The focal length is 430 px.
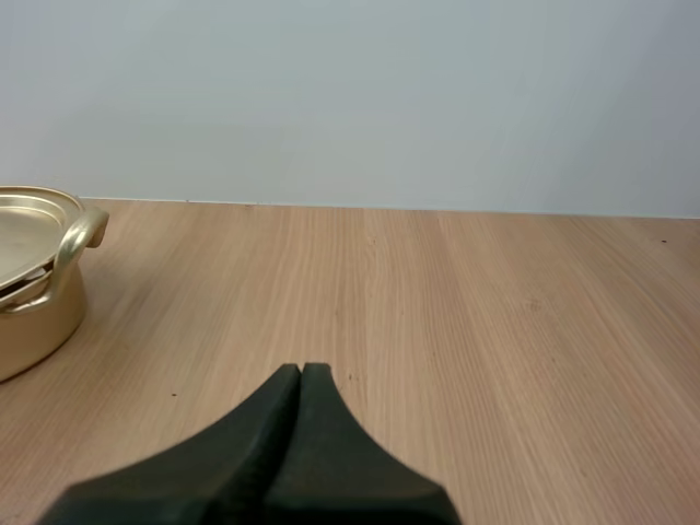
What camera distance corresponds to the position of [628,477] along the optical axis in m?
0.230

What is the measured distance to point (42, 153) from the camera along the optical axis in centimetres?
45.5

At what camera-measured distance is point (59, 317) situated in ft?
0.922

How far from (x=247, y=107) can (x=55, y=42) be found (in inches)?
7.15

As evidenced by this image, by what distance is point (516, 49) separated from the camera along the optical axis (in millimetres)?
393

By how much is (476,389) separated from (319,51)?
32.6 centimetres

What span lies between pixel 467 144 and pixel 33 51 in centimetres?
43.1

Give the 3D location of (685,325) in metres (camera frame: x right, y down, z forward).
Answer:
(0.267, 0.047, 0.337)

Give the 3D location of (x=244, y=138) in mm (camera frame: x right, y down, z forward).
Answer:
(-114, -135, 444)

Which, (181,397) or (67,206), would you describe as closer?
(181,397)

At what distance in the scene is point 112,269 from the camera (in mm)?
372

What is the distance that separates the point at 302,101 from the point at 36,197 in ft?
0.801

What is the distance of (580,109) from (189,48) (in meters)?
0.386

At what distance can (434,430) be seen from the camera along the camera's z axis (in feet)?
0.819

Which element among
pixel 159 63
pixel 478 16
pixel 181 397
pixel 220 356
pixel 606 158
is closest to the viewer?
pixel 181 397

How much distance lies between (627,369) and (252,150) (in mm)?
391

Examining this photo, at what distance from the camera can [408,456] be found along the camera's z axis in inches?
9.25

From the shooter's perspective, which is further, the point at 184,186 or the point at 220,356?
the point at 184,186

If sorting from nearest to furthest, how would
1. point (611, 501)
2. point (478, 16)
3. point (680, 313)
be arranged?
point (611, 501) → point (680, 313) → point (478, 16)

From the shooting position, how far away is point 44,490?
0.213 meters

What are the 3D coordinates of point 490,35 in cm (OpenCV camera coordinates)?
(12.7, -21.3, 38.6)

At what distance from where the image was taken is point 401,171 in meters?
0.462

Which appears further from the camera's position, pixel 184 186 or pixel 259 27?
pixel 184 186
